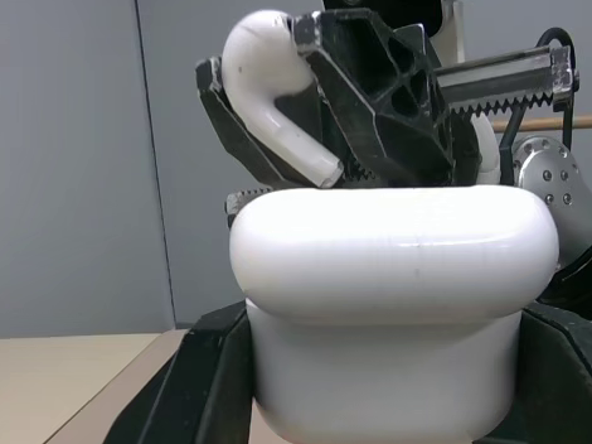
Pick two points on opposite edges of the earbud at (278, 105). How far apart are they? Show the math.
Actual size ≈ 3.3 cm
Edge pixels: (243, 18), (306, 176)
Size in pixels = √((306 − 243)² + (176 − 18)²) = 170 px
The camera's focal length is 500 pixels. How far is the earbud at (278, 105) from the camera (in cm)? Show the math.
Depth = focal length × actual size / size in pixels = 500 × 3.3 / 170 = 9.7 cm
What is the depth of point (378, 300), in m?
0.074
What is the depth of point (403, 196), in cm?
7.8
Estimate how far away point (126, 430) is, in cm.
6.3
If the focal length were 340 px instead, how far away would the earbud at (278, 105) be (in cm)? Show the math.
Depth = focal length × actual size / size in pixels = 340 × 3.3 / 170 = 6.6 cm
